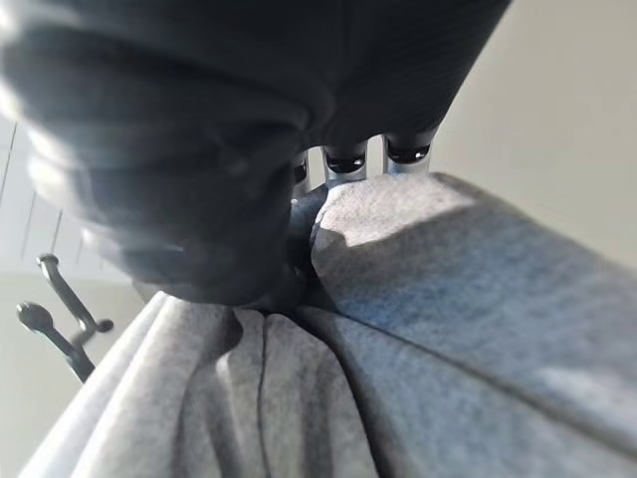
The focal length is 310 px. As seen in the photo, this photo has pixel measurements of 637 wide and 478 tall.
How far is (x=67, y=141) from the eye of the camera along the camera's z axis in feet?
0.159

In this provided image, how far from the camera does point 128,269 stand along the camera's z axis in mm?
72

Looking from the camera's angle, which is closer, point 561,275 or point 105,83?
point 105,83

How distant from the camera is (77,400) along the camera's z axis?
0.222ft

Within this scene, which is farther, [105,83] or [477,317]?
[477,317]

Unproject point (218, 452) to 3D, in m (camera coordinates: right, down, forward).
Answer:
(-0.016, 0.038, 0.060)

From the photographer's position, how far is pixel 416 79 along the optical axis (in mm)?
68

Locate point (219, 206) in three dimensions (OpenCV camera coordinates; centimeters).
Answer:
(-1.7, -0.9, 6.3)

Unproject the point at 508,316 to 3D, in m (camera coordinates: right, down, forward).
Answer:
(0.045, 0.014, 0.070)

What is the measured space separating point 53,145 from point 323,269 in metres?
0.062

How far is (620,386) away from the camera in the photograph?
53mm

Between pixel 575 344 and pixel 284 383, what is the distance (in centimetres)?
5.9

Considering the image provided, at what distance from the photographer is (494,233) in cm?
8.1

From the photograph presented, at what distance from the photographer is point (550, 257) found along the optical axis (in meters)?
0.073

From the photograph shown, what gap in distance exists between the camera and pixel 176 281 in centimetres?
7.5

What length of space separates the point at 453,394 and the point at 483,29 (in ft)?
0.233

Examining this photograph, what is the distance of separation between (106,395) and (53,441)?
0.48 inches

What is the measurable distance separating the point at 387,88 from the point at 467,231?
1.67 inches

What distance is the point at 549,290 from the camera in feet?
0.228

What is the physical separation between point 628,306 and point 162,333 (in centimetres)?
9.7
